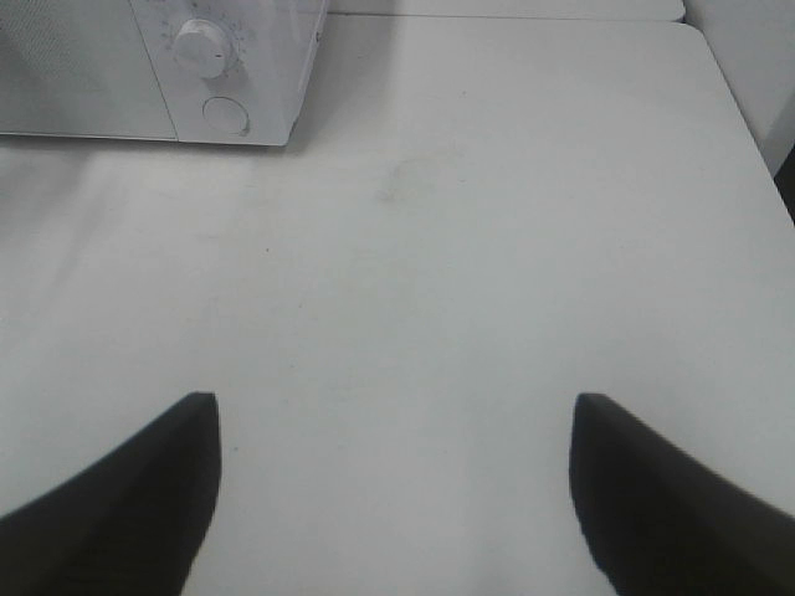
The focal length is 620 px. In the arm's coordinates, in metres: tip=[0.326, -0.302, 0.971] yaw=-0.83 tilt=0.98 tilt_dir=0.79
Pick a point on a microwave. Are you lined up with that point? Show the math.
Microwave: pixel (247, 76)
Going straight down, the gripper lands: below the picture
Offset right in the picture ≈ -0.116 m
Offset up in the picture ≈ 0.346 m
Picture right, in the arm's axes = (cos(yaw), sin(yaw)) = (cos(-0.83), sin(-0.83)) = (0.675, -0.738)
Picture up, in the arm's axes = (-sin(yaw), cos(yaw)) = (0.738, 0.675)
Move = offset right × picture right + offset up × picture up = -0.116 × (0.675, -0.738) + 0.346 × (0.738, 0.675) = (0.177, 0.319) m
Target = tip + move = (0.326, -0.302) + (0.177, 0.319) = (0.503, 0.017) m
Length of the move = √(0.177² + 0.319²) = 0.365 m
Lined up (within 0.02 m)? 0.365 ≥ 0.02, so no
